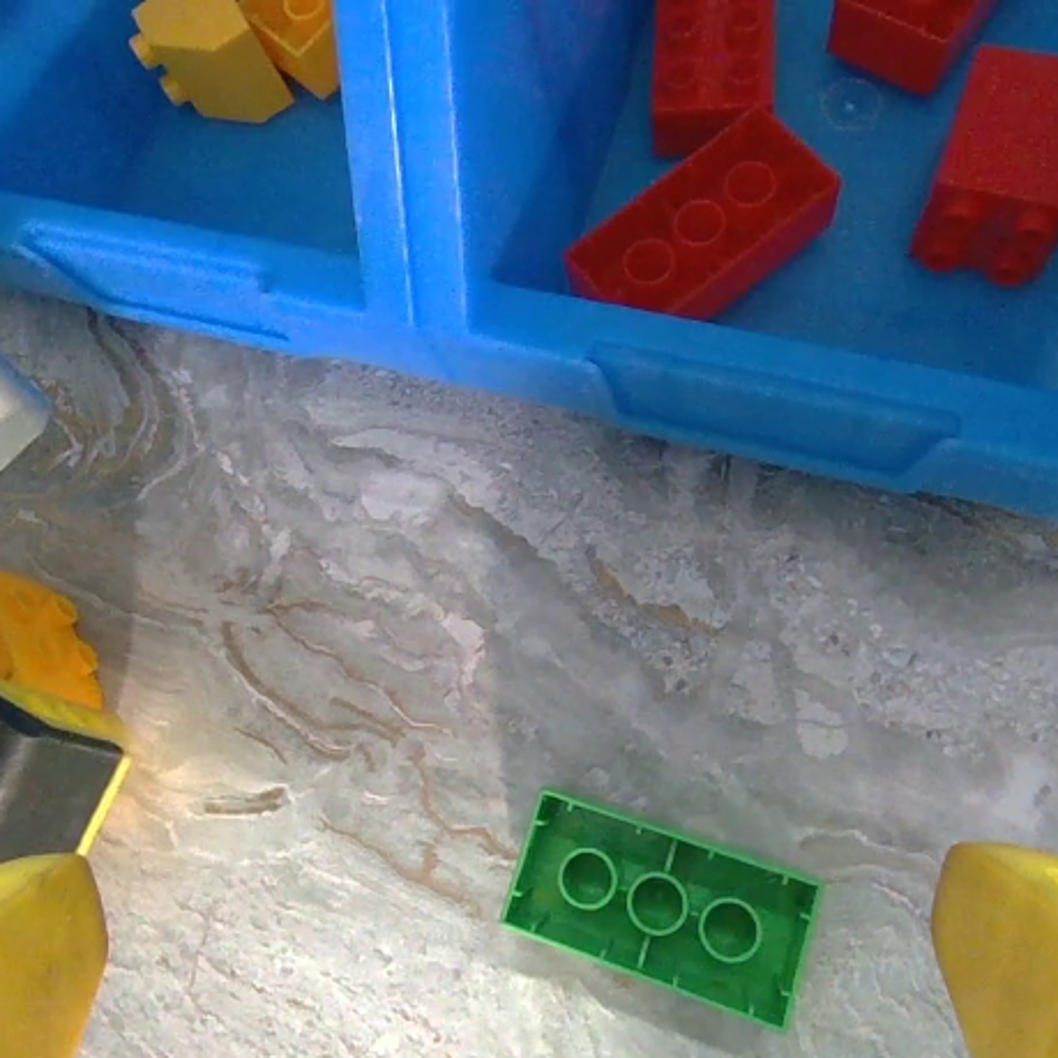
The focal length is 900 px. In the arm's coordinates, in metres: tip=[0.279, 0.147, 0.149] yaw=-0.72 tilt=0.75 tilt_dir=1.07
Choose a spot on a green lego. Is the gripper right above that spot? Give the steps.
Green lego: at (662, 907)
Spot straight below the gripper: (624, 852)
Error right in the picture ≈ 0.008 m
Error up in the picture ≈ -0.012 m
Picture right, in the arm's axes = (cos(yaw), sin(yaw)) = (cos(-0.72), sin(-0.72)) = (0.752, -0.659)
Picture up, in the arm's axes = (-sin(yaw), cos(yaw)) = (0.659, 0.752)
Move = error right * picture right + error up * picture up = 0.008 * (0.752, -0.659) + (-0.012) * (0.659, 0.752) = (-0.002, -0.014) m
Goal = tip + move = (0.279, 0.147) + (-0.002, -0.014) = (0.277, 0.133) m
Length of the move = sqrt((-0.002)^2 + (-0.014)^2) = 0.014 m
Lined up (within 0.02 m)? 0.014 < 0.02, so yes
